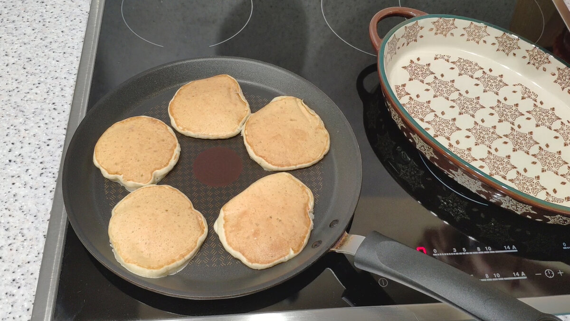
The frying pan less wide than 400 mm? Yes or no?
Yes.
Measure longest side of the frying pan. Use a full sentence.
The longest measurement of the frying pan is around 456 mm.
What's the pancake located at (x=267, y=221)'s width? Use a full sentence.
For the pancake located at (x=267, y=221), the width is 90 mm.
